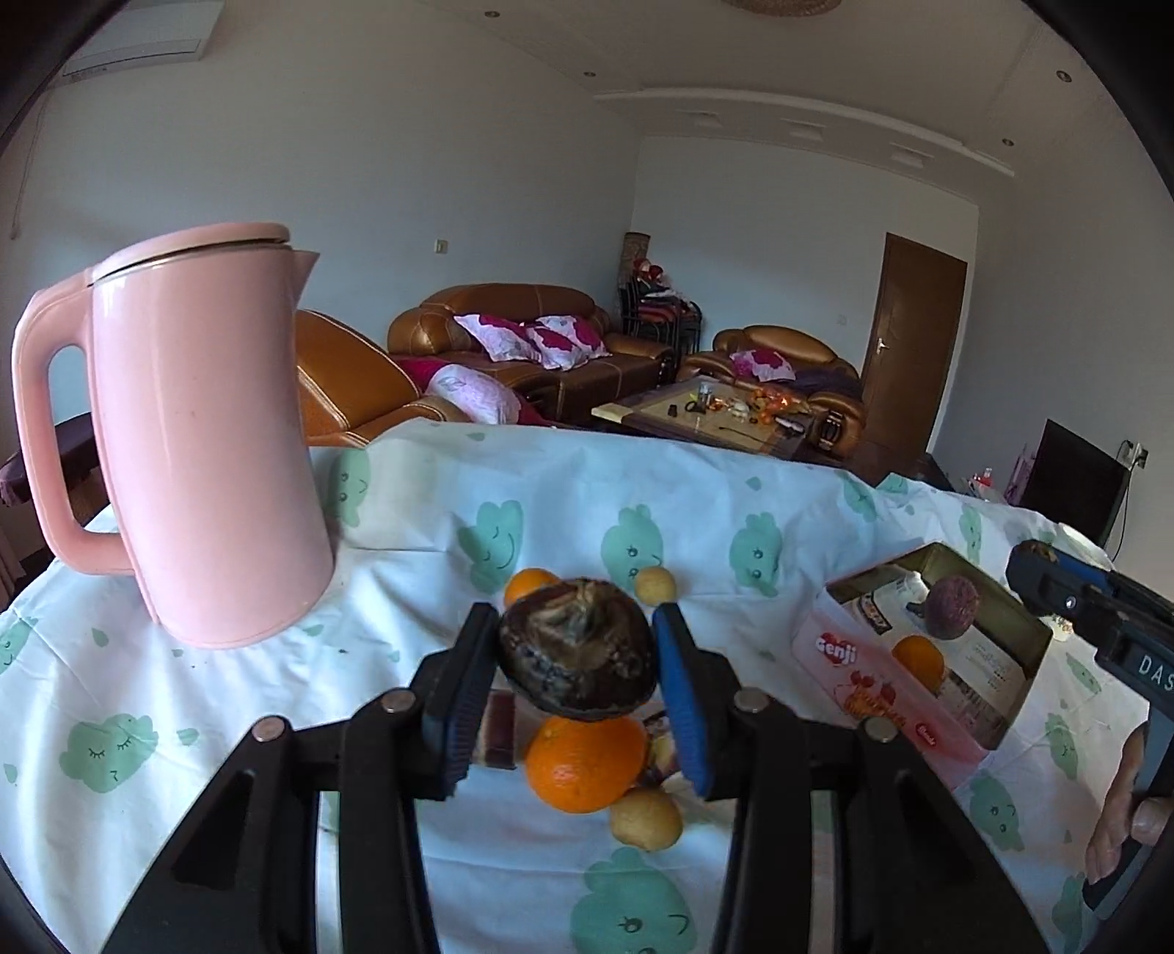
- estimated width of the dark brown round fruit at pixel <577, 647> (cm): 3.8
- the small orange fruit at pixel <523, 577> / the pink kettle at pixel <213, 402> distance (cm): 18.3
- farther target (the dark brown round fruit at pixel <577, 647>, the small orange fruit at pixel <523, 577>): small orange fruit
